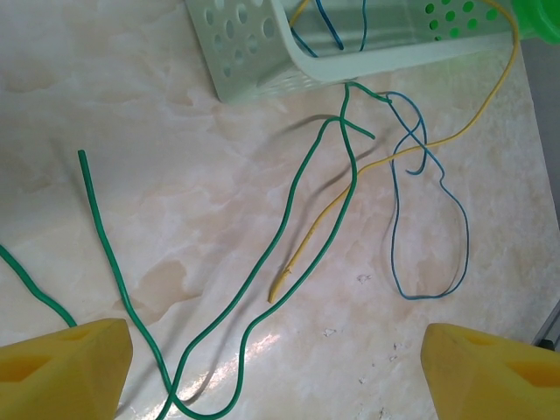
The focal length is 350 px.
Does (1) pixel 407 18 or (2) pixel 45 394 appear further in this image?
(1) pixel 407 18

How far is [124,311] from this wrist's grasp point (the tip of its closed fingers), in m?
0.11

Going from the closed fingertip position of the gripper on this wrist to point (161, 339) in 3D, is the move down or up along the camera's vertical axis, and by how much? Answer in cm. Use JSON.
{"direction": "down", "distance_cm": 3.4}

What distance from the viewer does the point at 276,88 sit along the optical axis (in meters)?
0.20

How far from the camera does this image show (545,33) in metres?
0.28

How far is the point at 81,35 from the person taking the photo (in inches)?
6.71

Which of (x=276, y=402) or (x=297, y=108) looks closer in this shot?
(x=276, y=402)

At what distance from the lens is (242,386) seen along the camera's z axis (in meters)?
0.21

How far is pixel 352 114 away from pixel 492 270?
26.7cm

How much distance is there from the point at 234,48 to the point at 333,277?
0.17 m

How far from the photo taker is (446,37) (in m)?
0.31

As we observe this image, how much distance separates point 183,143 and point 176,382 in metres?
0.13

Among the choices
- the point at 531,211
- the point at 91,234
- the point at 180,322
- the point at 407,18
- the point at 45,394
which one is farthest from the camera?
the point at 531,211

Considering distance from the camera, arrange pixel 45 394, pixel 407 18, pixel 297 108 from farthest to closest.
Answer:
1. pixel 407 18
2. pixel 297 108
3. pixel 45 394

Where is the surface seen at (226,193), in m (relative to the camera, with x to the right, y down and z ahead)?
(-0.029, -0.012, 0.210)

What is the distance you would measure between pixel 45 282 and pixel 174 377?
8.2 centimetres

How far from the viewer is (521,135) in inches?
18.54

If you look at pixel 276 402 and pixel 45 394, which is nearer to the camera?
pixel 45 394

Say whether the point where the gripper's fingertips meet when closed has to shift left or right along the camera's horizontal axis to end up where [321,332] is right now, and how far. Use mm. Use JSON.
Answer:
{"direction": "right", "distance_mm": 33}

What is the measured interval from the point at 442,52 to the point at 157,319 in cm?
22.5

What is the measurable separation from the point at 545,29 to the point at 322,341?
306 mm

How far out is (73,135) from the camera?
0.544 ft

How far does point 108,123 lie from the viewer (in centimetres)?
17.5

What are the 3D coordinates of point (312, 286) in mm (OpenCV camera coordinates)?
(27, 52, 244)

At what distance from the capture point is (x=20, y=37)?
156 mm

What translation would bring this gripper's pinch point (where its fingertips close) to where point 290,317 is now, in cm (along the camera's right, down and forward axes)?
(1.0, 3.6, 13.7)

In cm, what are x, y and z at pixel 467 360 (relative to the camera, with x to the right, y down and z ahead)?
(4.2, 3.2, 7.5)
